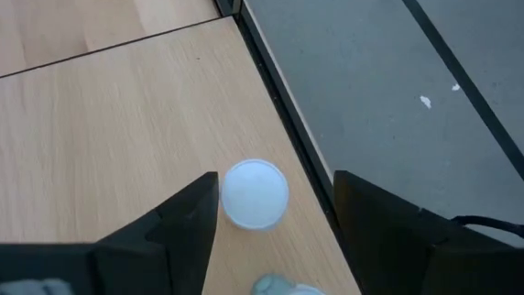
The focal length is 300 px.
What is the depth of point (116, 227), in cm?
15.8
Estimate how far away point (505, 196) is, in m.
1.12
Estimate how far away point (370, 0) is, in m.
1.36
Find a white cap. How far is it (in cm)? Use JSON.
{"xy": [255, 189], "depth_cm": 11.1}
